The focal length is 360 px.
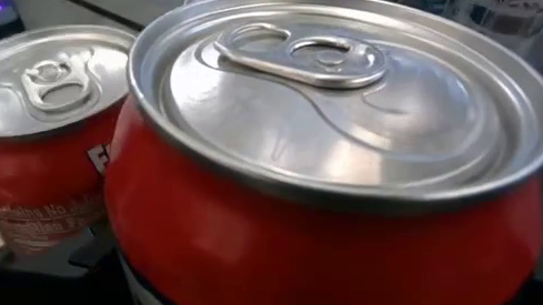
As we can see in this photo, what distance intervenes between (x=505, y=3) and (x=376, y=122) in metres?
0.317

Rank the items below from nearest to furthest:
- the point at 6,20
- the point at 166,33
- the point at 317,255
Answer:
the point at 317,255
the point at 166,33
the point at 6,20

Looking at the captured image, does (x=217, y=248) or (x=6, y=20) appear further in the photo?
(x=6, y=20)

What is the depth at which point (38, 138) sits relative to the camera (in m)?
0.132

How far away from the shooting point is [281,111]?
0.072 meters

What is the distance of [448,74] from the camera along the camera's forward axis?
9.0 centimetres

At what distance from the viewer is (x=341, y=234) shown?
0.058 meters

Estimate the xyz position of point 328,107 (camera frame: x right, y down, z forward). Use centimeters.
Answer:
(1.1, -0.9, 7.5)

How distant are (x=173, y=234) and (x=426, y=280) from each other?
4.1cm

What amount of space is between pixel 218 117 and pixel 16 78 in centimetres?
14.2

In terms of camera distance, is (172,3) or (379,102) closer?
(379,102)

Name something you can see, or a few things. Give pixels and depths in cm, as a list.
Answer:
- upright red can (332, 168): 6.3 cm

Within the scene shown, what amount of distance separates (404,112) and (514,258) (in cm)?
3.2

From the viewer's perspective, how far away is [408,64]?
0.090m

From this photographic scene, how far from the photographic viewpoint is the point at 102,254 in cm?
6.2

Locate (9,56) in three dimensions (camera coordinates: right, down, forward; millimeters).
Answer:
(-129, -47, 165)

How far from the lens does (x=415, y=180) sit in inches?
2.49

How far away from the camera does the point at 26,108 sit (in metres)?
0.143
